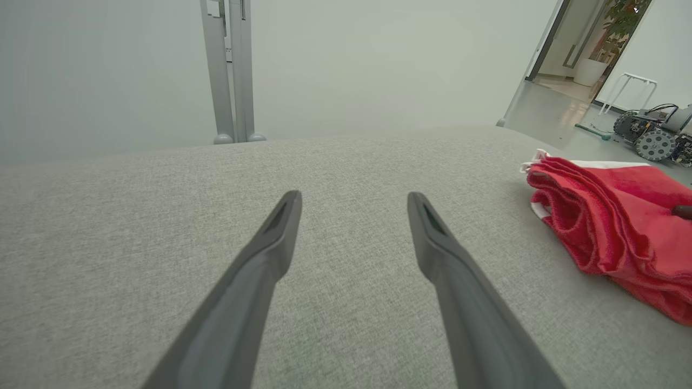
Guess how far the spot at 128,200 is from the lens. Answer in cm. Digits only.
19.3
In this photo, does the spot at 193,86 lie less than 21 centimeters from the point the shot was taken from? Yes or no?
no
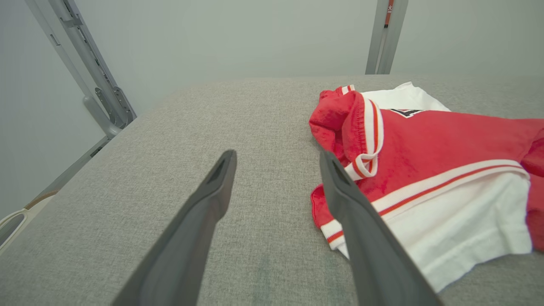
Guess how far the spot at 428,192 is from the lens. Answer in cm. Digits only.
16.1
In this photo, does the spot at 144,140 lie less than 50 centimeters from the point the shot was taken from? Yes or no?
yes
